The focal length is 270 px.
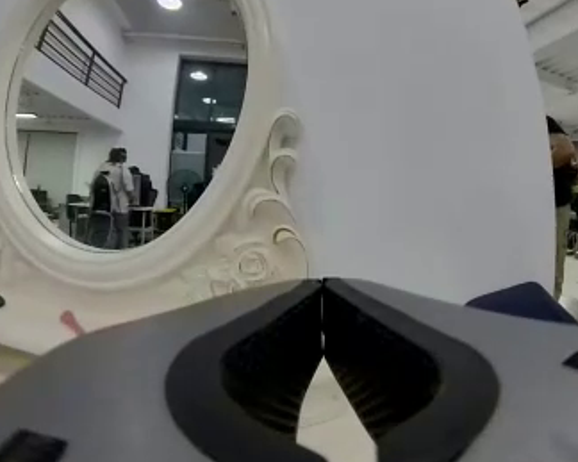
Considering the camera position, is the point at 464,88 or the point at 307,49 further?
the point at 464,88

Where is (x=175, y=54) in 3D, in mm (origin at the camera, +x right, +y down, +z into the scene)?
(-211, -294, 390)

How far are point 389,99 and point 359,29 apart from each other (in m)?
0.162

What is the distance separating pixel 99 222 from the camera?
41.1 centimetres

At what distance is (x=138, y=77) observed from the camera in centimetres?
39.3

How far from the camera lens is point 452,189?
496mm

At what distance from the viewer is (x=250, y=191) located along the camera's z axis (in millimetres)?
399

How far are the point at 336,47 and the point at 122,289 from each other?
55.2cm

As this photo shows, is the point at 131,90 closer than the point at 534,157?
Yes

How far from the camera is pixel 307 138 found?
17.34 inches

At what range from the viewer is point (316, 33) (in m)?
0.410

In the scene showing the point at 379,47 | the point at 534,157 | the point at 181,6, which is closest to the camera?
the point at 181,6

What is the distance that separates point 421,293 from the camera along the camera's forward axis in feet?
1.669

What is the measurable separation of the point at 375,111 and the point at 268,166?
236 mm

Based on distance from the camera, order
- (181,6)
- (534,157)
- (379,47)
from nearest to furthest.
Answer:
1. (181,6)
2. (379,47)
3. (534,157)

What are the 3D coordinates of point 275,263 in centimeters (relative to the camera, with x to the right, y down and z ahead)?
(-2.0, 4.8, 42.1)

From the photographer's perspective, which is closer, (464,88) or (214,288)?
(214,288)

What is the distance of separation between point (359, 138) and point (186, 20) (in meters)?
0.393

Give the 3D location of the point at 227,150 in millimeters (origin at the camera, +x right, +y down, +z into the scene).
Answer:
(-97, -120, 401)

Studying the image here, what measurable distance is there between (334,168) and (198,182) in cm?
22.6

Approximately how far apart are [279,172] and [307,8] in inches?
13.32

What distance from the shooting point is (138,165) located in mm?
412

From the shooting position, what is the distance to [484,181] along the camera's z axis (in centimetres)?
50.9
